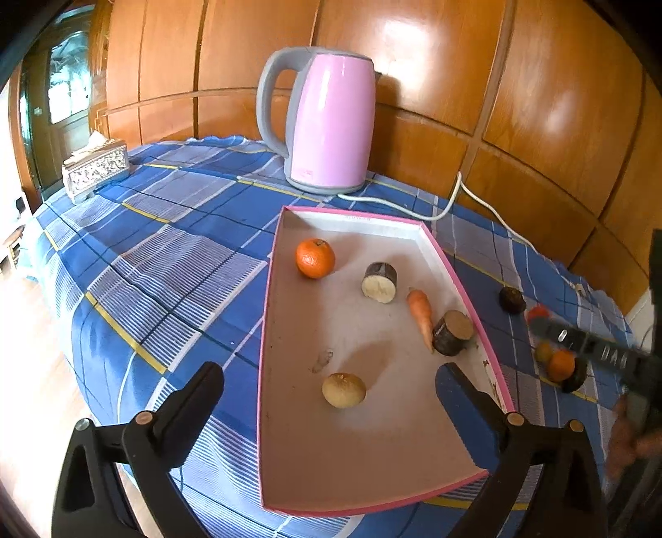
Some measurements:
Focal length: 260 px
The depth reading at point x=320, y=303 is 23.3 centimetres.
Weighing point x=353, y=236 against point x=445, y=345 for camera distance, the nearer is point x=445, y=345.
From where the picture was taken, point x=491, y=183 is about 43.3 centimetres away.
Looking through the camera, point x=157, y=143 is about 60.3 centimetres away.
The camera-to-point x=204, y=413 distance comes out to 8.0 centimetres.
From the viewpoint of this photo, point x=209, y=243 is 27.8 centimetres away.
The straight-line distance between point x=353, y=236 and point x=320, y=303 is 12.3 centimetres.
